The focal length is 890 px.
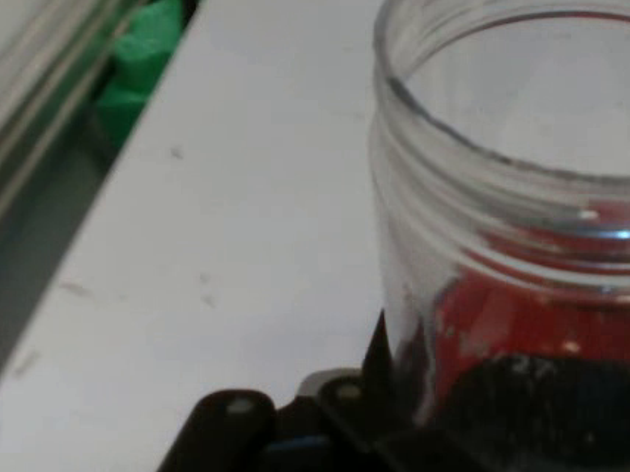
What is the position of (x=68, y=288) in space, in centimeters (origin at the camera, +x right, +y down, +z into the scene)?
(-13.9, 3.0, 51.7)

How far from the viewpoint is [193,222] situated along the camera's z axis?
54.2cm

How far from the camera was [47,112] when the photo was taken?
75.9 centimetres

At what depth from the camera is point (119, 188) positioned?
0.58 m

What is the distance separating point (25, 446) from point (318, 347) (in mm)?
144

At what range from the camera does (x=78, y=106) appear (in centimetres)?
81.2

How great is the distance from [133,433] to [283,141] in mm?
232

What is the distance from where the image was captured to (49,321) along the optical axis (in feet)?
1.64

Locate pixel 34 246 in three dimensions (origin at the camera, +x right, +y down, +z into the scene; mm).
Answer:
(-249, 9, 816)

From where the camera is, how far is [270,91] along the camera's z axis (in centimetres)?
64.1

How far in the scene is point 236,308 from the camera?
47.8cm

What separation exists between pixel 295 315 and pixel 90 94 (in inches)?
18.23

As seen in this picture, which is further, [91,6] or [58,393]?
[91,6]

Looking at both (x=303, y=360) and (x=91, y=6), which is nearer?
(x=303, y=360)

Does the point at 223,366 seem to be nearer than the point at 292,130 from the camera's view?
Yes

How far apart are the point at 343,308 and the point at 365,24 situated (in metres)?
0.31

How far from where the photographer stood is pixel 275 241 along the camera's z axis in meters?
0.51
